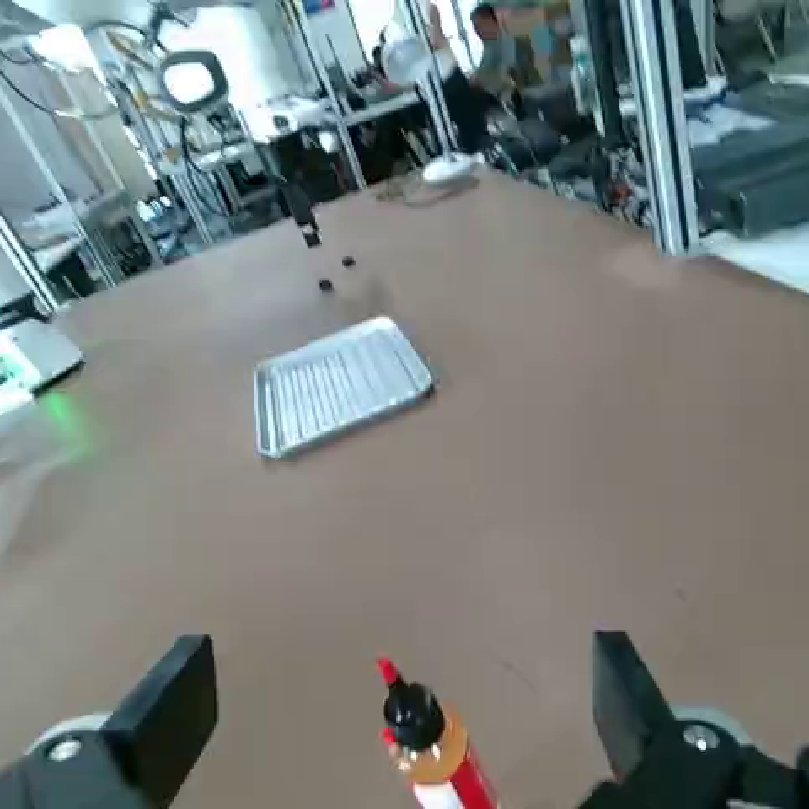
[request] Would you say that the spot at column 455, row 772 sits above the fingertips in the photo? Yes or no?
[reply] No
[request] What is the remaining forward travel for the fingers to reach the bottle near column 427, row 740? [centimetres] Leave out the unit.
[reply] 9.7
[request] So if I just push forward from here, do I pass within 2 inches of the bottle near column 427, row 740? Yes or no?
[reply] No
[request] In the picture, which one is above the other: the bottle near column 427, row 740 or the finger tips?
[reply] The finger tips
